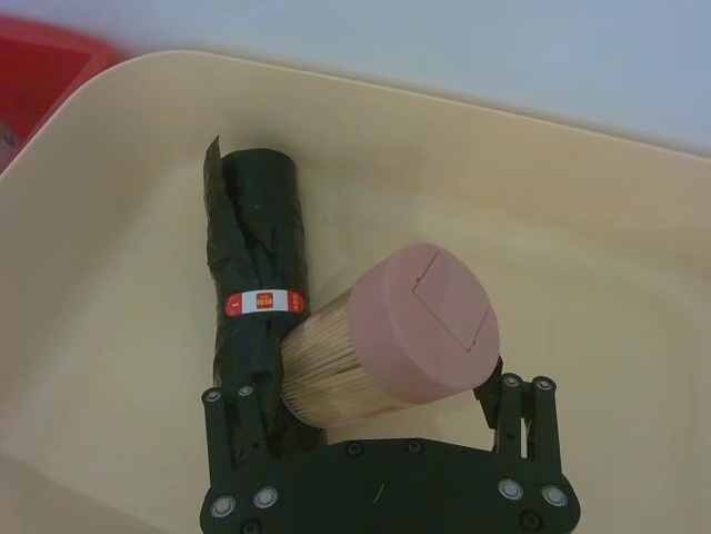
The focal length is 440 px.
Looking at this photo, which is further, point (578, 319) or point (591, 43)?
point (578, 319)

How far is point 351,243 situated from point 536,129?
0.111 metres

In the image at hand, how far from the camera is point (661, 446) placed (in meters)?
0.206

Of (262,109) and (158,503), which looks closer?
(158,503)

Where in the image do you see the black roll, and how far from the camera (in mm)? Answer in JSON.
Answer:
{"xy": [254, 255], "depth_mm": 206}

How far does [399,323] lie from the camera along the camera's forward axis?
0.137m

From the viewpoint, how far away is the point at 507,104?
0.198 meters

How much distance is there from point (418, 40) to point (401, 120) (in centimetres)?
3.7

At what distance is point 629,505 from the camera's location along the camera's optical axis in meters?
0.197

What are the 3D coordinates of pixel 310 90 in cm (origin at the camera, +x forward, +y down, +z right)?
(21.3, -8.6, -2.3)

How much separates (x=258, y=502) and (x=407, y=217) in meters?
0.180

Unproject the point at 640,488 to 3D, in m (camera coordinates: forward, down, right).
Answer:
(0.200, 0.103, 0.131)

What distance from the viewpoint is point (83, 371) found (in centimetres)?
22.4

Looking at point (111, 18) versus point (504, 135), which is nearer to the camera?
point (504, 135)

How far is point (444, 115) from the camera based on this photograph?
7.97 inches

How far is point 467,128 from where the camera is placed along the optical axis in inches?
8.05

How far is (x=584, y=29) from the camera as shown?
16.1cm

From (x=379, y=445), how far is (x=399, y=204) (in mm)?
163
